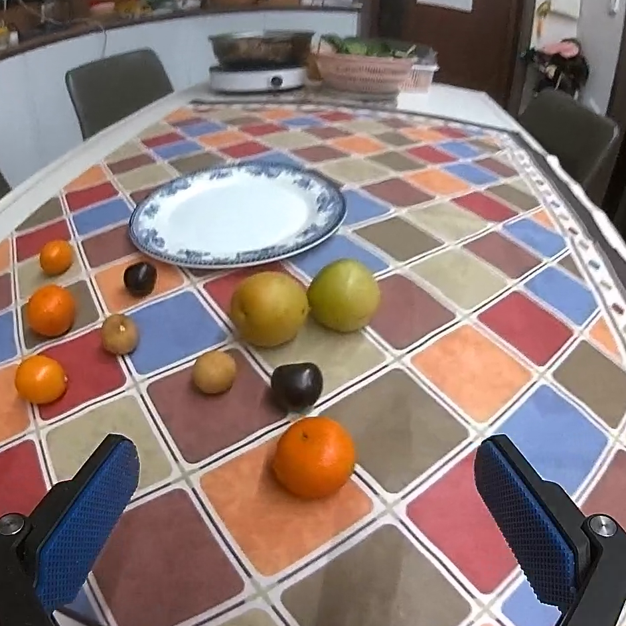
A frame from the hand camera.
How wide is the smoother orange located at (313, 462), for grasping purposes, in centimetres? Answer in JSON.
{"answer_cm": 3.8}
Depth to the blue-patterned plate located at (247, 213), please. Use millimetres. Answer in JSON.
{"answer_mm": 407}
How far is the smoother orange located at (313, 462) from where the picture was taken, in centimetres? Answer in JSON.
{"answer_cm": 18.2}
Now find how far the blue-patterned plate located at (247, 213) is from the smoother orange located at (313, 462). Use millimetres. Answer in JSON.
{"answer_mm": 291}
